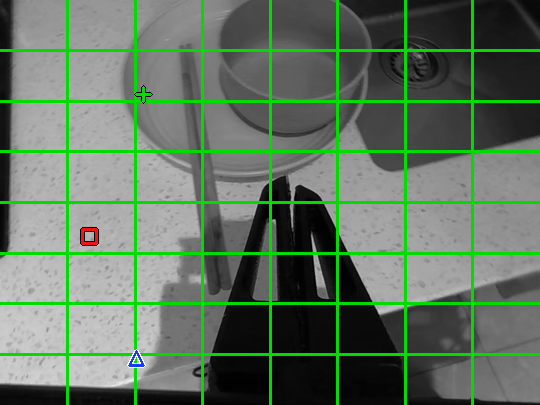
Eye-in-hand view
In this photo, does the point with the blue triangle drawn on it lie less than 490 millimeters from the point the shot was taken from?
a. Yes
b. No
a. Yes
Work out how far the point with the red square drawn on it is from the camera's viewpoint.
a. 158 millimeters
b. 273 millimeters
b. 273 millimeters
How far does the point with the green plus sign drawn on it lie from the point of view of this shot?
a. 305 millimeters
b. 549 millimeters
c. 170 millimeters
a. 305 millimeters
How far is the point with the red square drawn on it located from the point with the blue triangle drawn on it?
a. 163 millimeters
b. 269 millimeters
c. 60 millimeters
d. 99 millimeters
d. 99 millimeters
